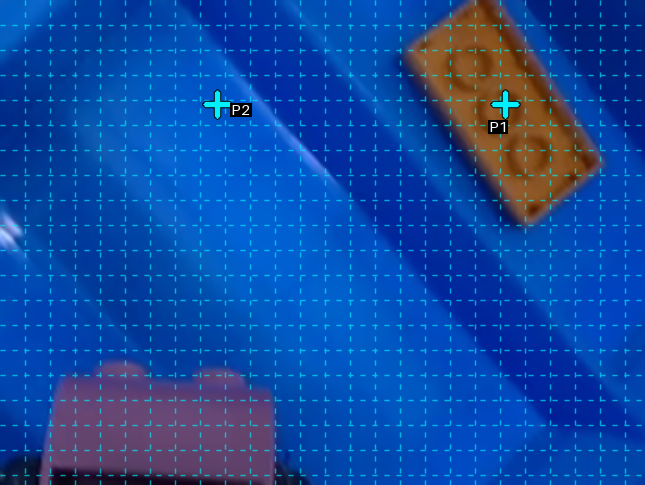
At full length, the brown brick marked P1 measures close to 6 centimeters.
